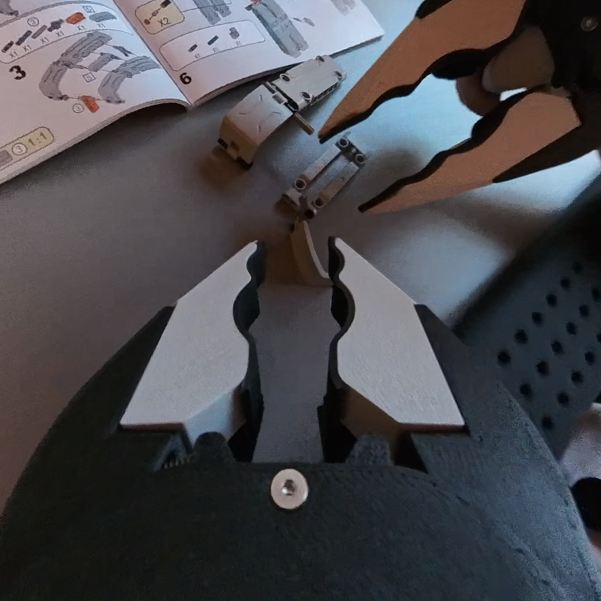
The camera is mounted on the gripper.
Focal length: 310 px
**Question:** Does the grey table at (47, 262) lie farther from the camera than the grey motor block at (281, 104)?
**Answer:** no

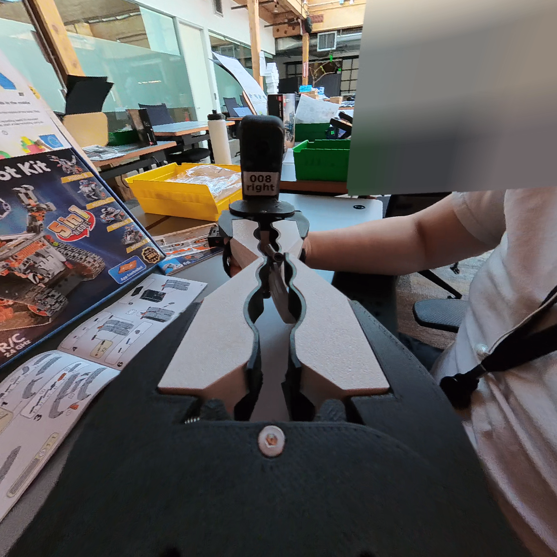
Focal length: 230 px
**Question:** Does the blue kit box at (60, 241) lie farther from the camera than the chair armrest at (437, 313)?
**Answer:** no

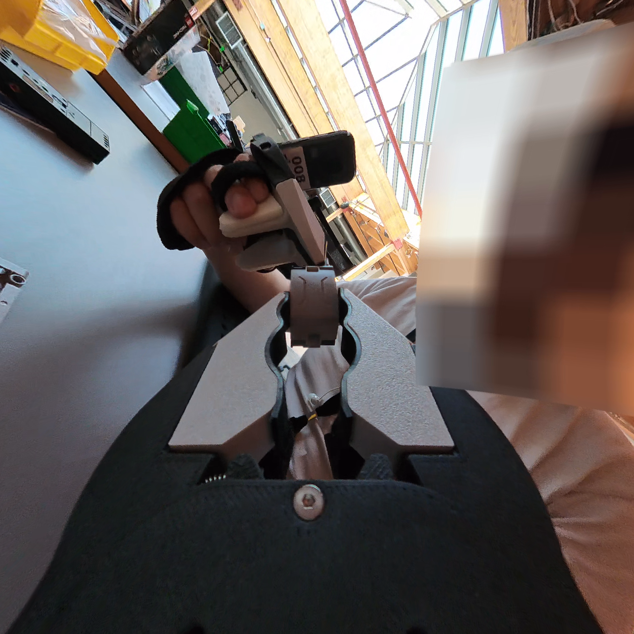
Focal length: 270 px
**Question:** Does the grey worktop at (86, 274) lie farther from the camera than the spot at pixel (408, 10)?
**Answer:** no

